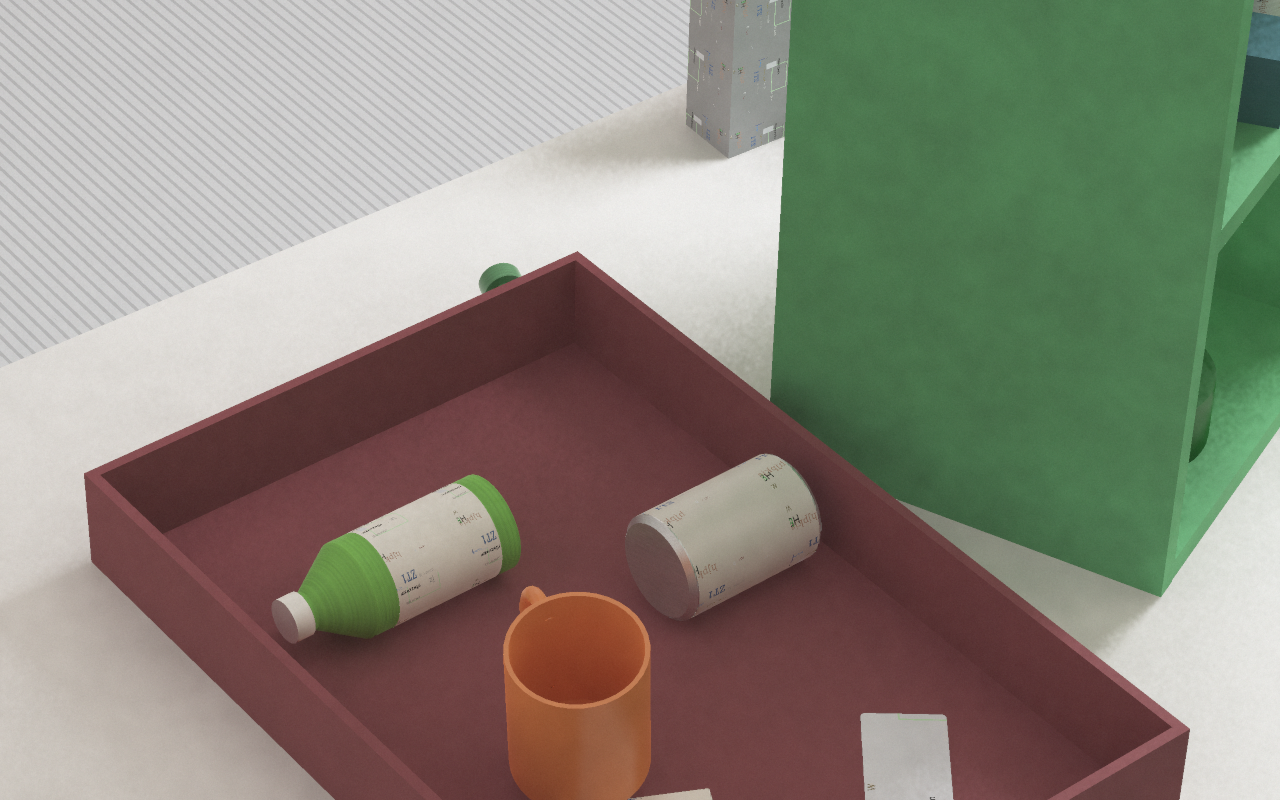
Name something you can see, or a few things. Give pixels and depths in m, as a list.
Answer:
- bottle (404, 563): 2.478 m
- can (723, 536): 2.494 m

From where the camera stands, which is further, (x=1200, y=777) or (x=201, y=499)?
(x=201, y=499)

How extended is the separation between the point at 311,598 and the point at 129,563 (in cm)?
13.1

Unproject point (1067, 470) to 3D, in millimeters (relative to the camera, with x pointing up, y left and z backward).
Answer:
(-46, -276, -2540)

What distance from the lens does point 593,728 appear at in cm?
229.4

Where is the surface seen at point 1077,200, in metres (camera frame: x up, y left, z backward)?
(0.123, -0.269, -2.414)

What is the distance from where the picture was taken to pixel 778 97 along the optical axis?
9.617 ft

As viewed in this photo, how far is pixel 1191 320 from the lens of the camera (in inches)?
95.31

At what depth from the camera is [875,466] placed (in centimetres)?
262.5

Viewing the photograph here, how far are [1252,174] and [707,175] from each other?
0.581m

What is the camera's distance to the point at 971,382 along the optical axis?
2.540 meters

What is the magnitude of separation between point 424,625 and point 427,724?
92mm

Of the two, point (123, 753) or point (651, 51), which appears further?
point (651, 51)

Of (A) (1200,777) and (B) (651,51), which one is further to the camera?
(B) (651,51)

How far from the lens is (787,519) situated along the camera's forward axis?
251.8cm

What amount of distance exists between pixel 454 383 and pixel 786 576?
0.287 m

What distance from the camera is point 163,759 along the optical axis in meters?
2.422

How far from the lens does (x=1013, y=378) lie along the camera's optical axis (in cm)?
252.0
